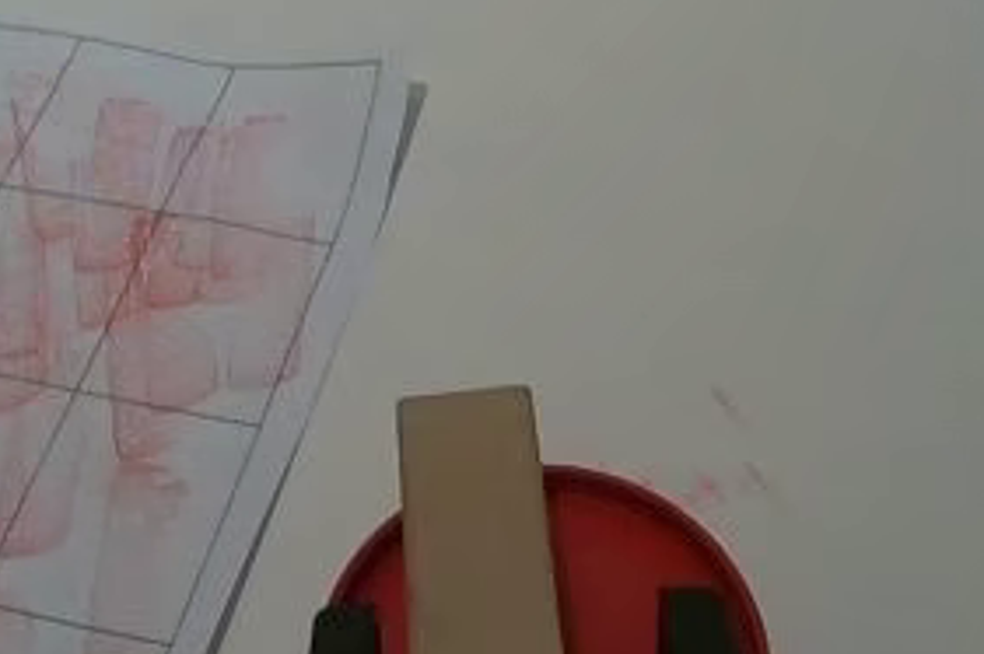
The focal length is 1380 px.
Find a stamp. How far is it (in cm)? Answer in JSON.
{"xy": [492, 596], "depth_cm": 16.7}
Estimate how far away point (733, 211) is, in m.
0.258
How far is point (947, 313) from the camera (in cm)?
24.4
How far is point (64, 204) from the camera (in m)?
0.262
